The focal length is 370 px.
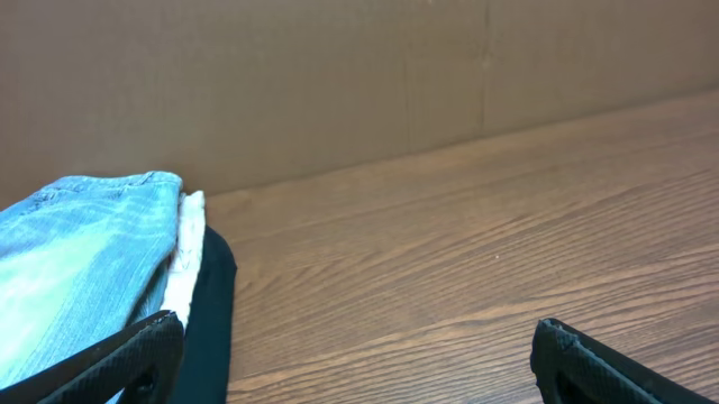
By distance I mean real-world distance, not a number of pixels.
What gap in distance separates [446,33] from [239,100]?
1.093ft

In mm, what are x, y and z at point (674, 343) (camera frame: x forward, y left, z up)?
(266, -230, -104)

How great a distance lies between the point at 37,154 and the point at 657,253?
768 millimetres

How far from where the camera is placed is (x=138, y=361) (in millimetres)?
77

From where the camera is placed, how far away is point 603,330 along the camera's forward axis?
284mm

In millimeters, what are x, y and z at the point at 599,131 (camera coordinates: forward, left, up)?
(620, -408, 122)

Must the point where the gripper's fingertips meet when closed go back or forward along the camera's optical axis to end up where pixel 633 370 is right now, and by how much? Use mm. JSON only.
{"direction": "back", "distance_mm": 29}

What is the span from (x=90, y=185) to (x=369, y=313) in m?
0.44

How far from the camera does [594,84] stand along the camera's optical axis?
691 mm

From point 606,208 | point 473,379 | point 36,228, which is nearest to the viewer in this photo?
point 473,379

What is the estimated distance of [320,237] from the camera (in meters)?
0.45

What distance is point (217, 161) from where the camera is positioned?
57.2cm

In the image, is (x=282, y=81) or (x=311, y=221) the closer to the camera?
(x=311, y=221)

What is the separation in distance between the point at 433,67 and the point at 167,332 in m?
0.58

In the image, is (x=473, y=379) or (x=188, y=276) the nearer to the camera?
(x=473, y=379)

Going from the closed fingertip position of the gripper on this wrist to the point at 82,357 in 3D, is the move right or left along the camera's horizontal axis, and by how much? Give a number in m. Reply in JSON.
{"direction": "left", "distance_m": 0.050}

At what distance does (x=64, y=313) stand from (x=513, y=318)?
36.9cm

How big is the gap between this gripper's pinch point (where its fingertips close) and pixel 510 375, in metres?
0.22

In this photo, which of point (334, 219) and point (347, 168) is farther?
point (347, 168)

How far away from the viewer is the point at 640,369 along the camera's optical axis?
6.6 centimetres

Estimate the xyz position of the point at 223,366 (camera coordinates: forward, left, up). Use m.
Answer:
(0.297, 0.113, -0.134)

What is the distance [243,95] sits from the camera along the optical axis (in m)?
0.53

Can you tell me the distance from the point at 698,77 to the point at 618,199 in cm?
56.3

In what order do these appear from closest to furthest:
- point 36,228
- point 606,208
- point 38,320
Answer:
point 38,320 → point 36,228 → point 606,208

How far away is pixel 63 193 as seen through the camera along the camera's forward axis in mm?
481

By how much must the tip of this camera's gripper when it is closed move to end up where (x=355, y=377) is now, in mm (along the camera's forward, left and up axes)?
(182, 4, -100)

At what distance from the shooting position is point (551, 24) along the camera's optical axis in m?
0.61
